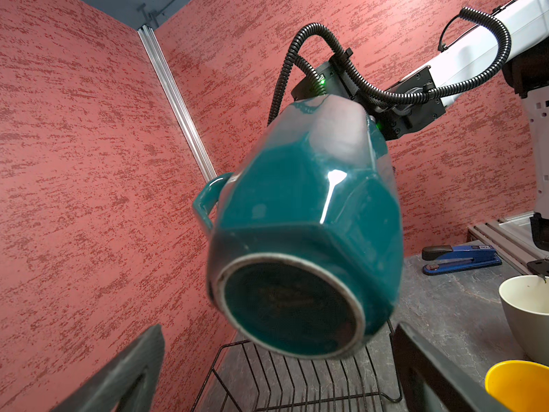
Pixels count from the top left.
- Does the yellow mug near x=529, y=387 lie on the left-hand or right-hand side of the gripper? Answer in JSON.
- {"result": "right"}
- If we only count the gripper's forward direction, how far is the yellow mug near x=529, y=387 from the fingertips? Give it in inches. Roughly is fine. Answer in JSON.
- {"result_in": 3}
